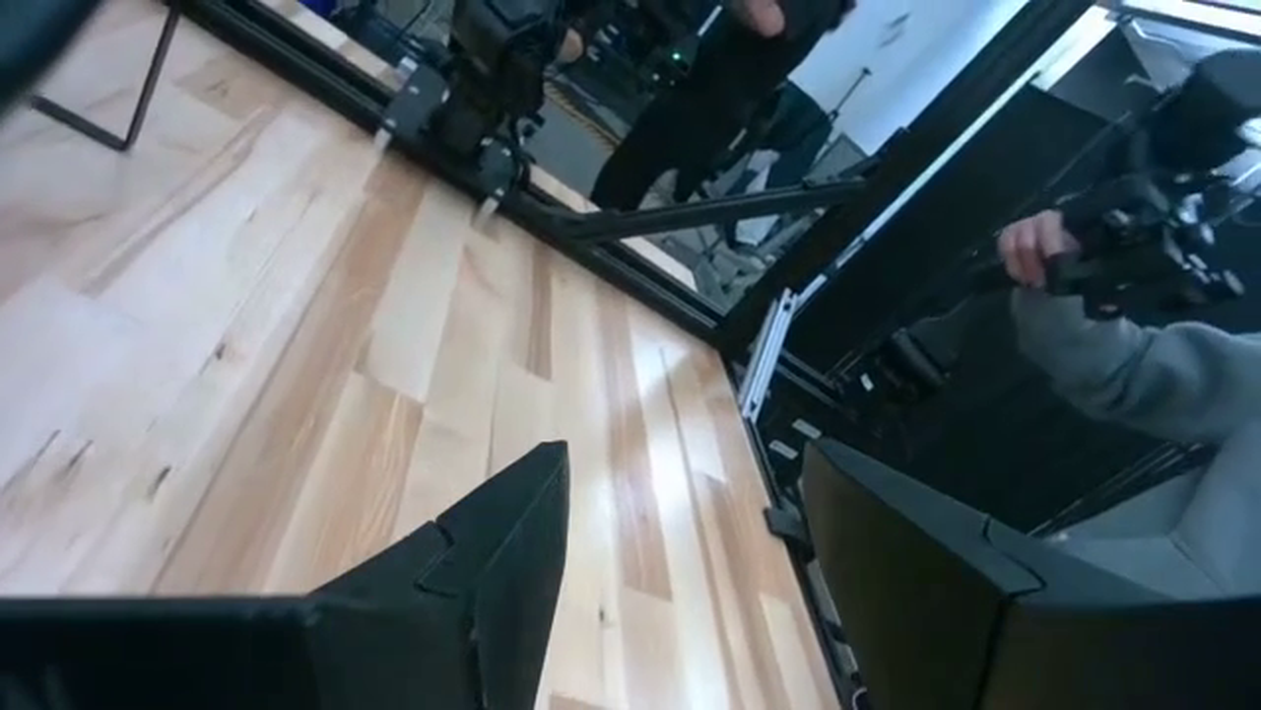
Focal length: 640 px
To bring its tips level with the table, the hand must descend 20 cm.
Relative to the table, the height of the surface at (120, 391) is 0 cm.
